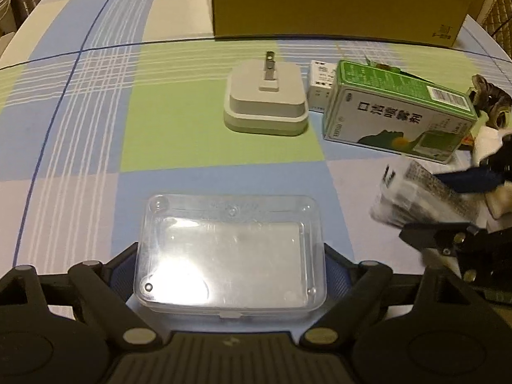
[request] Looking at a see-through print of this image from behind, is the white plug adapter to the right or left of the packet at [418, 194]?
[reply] right
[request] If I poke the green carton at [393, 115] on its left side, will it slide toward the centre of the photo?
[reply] no
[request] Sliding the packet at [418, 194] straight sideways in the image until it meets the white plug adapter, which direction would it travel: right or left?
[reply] left
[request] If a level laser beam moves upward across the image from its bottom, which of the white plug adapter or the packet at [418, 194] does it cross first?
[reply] the packet
